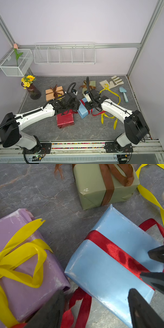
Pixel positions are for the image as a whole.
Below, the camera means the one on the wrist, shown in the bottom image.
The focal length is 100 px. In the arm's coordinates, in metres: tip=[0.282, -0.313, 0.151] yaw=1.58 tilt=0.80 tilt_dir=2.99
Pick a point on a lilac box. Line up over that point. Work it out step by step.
Lilac box: pixel (20, 297)
Spot straight below the gripper: (87, 287)
Offset right in the image ≈ -0.085 m
Offset up in the image ≈ -0.010 m
Image right, in the arm's axes = (cos(yaw), sin(yaw)) = (cos(1.58), sin(1.58)) = (-0.009, 1.000)
Image up, in the arm's axes = (-sin(yaw), cos(yaw)) = (-1.000, -0.009)
Move = offset right × image right + offset up × image up = -0.085 × (-0.009, 1.000) + (-0.010) × (-1.000, -0.009) = (0.011, -0.085) m
New position = tip + move = (0.282, -0.313) + (0.011, -0.085) = (0.293, -0.398) m
Distance to move = √(0.011² + (-0.085)²) = 0.086 m
Lined up before the move (within 0.02 m)? 0.086 ≥ 0.02, so no
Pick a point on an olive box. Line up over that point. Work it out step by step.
Olive box: pixel (92, 179)
Spot straight below the gripper: (87, 287)
Offset right in the image ≈ 0.007 m
Offset up in the image ≈ 0.187 m
Image right, in the arm's axes = (cos(yaw), sin(yaw)) = (cos(1.58), sin(1.58)) = (-0.009, 1.000)
Image up, in the arm's axes = (-sin(yaw), cos(yaw)) = (-1.000, -0.009)
Move = offset right × image right + offset up × image up = 0.007 × (-0.009, 1.000) + 0.187 × (-1.000, -0.009) = (-0.187, 0.005) m
New position = tip + move = (0.282, -0.313) + (-0.187, 0.005) = (0.095, -0.308) m
Distance to move = √((-0.187)² + 0.005²) = 0.187 m
Lined up before the move (within 0.02 m)? 0.187 ≥ 0.02, so no
